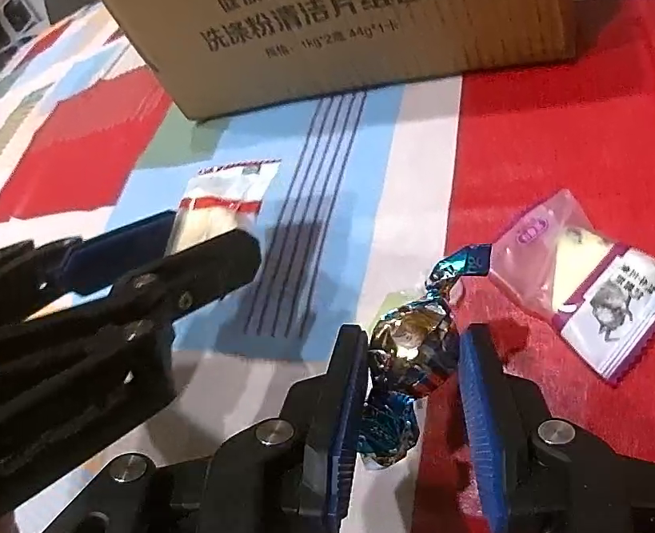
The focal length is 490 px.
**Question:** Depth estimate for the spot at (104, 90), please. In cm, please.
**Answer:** 43.2

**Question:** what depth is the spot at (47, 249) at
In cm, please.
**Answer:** 16.0

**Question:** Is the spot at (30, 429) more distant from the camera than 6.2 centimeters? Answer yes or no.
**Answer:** yes

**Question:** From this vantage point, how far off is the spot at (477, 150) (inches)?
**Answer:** 7.7

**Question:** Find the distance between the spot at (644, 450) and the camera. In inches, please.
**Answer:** 4.5

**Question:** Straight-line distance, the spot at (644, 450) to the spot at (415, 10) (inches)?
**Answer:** 7.6

